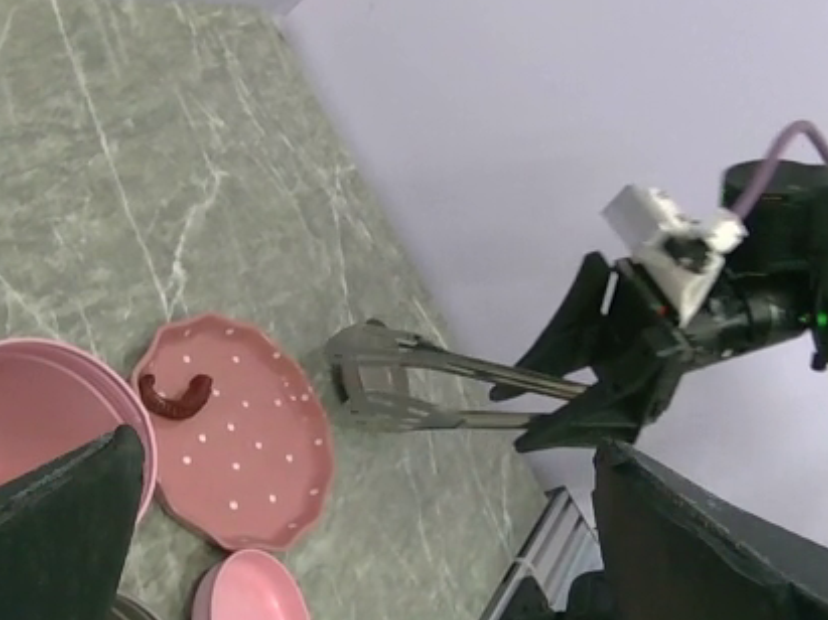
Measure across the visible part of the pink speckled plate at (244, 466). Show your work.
Physical size ~ 19.1 cm
Opposite edges: (209, 315), (266, 548)
Size in the image = sqrt((266 - 209)**2 + (548 - 315)**2) = 240 px
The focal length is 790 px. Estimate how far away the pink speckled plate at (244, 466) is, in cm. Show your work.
Distance = focal length * physical size / size in the image = 790 * 19.1 / 240 = 62.9 cm
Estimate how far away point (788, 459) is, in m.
0.909
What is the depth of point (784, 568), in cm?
8.4
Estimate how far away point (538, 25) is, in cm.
87.7
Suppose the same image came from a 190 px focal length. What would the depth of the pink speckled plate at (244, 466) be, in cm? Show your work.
Distance = focal length * physical size / size in the image = 190 * 19.1 / 240 = 15.1 cm
